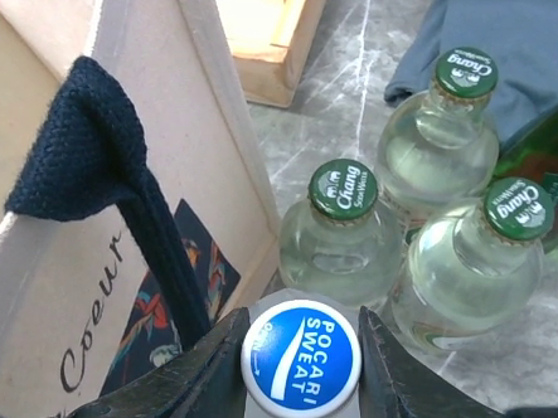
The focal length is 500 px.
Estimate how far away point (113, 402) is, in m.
0.081
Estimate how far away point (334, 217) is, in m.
0.189
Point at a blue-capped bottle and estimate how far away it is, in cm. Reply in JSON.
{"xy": [301, 355], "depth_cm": 12.2}
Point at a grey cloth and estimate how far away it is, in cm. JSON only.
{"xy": [547, 19], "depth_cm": 35.8}
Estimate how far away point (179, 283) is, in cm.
15.0
